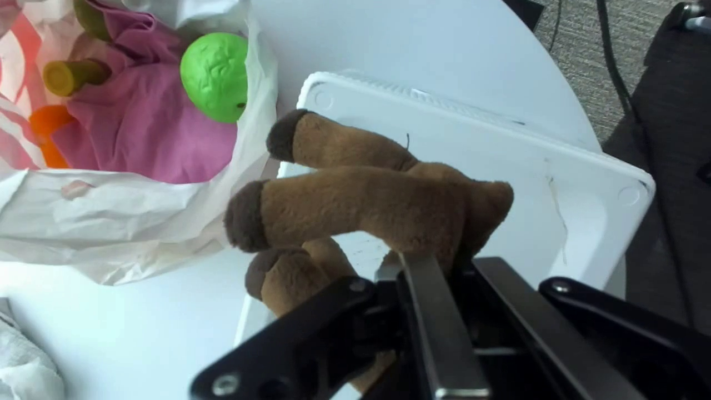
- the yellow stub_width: 3.3 cm
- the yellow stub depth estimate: 45.2 cm
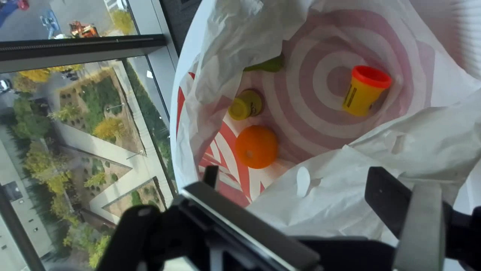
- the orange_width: 7.7 cm
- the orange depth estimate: 47.0 cm
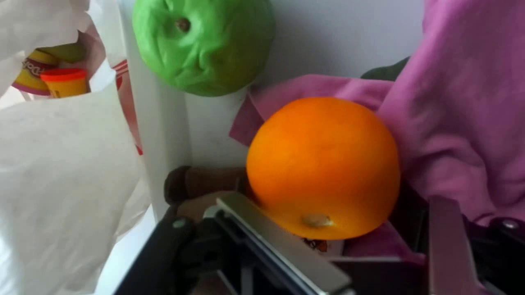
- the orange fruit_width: 6.8 cm
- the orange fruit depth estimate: 12.0 cm
